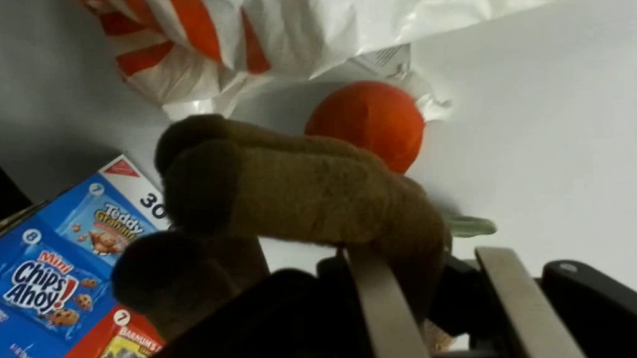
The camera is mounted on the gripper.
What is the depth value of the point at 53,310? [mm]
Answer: roughly 393 mm
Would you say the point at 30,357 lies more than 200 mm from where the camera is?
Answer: yep
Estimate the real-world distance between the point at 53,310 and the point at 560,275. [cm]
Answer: roughly 41.4 cm
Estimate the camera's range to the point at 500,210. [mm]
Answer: roughly 350 mm
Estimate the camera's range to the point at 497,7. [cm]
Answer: roughly 24.6 cm
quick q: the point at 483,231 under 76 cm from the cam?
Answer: yep
